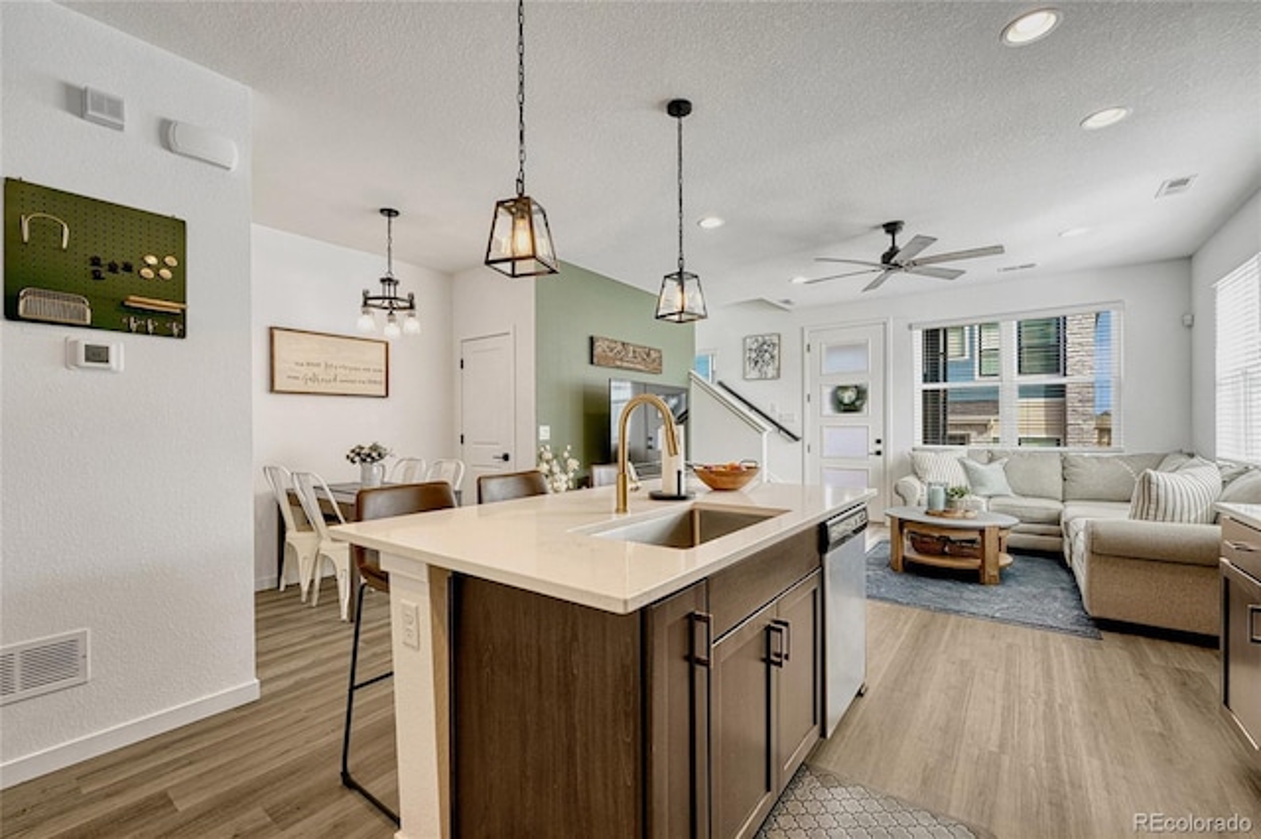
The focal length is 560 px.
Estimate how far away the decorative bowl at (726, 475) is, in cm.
242.2
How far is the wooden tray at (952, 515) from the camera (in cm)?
421.5
